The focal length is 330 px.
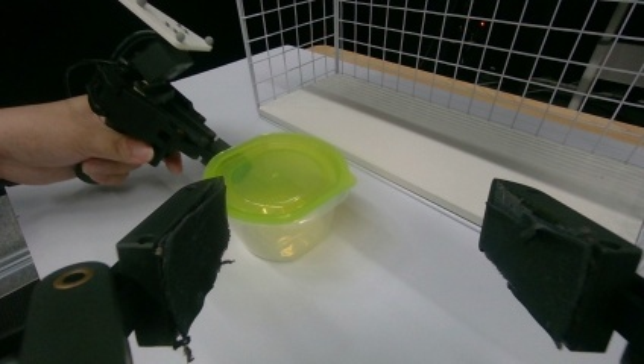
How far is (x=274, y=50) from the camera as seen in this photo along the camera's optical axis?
2.145 feet

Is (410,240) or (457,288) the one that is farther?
(410,240)

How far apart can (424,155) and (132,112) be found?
10.45 inches

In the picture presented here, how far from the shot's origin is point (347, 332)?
210mm

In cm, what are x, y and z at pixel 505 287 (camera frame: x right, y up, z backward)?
(12.9, -7.4, -23.0)

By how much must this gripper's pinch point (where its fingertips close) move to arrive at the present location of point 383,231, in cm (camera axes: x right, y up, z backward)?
(4.3, -3.5, -16.3)

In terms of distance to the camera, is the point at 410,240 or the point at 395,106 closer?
the point at 410,240

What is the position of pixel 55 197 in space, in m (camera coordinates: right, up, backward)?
(-0.266, -0.016, -0.328)

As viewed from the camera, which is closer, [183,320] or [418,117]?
[183,320]

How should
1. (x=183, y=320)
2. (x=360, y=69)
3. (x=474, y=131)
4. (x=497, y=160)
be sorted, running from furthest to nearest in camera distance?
(x=360, y=69) > (x=474, y=131) > (x=497, y=160) > (x=183, y=320)

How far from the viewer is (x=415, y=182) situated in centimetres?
30.2

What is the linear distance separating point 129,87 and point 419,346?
280 mm

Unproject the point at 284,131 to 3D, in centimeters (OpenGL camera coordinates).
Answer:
(-4.5, 6.2, -40.8)

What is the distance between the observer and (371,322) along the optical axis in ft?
0.705

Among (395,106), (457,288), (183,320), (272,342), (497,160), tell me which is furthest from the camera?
(395,106)

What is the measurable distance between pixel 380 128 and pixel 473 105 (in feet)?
0.471

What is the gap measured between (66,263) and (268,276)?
16.6 centimetres

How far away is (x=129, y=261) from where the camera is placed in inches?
2.55

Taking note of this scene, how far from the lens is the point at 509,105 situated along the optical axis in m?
0.433

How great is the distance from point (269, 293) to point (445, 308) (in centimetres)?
12.1

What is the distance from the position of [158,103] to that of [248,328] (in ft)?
0.622

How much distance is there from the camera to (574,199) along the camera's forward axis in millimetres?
274

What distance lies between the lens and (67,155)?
0.883 ft

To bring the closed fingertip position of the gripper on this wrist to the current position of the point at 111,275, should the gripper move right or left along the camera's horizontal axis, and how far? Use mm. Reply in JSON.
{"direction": "left", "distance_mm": 50}

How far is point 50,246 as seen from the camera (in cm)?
27.8

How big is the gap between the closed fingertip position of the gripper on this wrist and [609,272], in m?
0.069

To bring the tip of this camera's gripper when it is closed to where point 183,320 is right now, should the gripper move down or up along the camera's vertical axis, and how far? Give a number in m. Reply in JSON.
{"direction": "down", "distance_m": 0.024}
